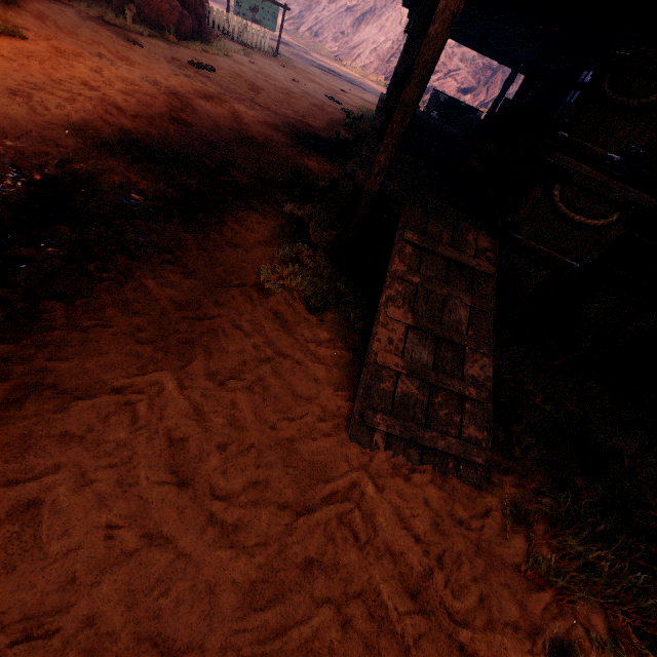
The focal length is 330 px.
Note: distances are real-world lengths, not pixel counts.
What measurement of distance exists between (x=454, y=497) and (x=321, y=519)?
970mm

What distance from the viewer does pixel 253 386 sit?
229cm

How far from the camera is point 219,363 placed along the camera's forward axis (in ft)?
7.68

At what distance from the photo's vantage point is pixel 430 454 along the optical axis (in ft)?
7.69

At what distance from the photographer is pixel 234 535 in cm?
164

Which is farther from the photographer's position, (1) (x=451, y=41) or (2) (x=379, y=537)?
(1) (x=451, y=41)

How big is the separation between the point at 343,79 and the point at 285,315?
92.1ft

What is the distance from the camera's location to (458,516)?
2111 millimetres

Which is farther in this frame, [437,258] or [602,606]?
[437,258]

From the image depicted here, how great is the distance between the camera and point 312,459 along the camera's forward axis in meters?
2.07

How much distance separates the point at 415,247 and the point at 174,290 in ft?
7.19

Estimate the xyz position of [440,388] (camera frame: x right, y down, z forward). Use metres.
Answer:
(0.88, 0.47, 2.58)

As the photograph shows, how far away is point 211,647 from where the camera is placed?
133 cm

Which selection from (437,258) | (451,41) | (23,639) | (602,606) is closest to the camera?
(23,639)

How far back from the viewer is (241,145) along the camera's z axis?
19.3 ft

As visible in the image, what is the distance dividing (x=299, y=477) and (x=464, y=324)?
1.91m

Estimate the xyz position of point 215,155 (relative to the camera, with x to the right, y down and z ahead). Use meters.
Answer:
(-1.78, -2.71, 5.14)

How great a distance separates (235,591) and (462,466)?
1654 mm

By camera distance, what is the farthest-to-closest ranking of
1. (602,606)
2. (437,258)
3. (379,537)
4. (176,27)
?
1. (176,27)
2. (437,258)
3. (602,606)
4. (379,537)

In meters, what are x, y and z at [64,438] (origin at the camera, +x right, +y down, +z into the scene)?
(-1.36, 0.57, 1.70)

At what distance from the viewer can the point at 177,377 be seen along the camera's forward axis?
2150 millimetres

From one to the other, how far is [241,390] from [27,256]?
6.36 feet
